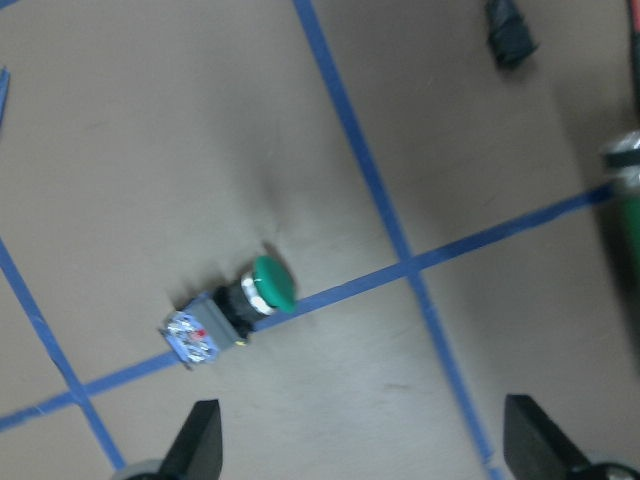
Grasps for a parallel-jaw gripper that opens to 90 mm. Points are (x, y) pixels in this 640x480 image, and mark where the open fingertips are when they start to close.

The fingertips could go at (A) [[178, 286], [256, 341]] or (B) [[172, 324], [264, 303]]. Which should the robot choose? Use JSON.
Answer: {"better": "A", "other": "finger_hits_object"}

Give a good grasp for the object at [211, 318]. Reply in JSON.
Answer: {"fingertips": [[206, 268], [261, 343]]}

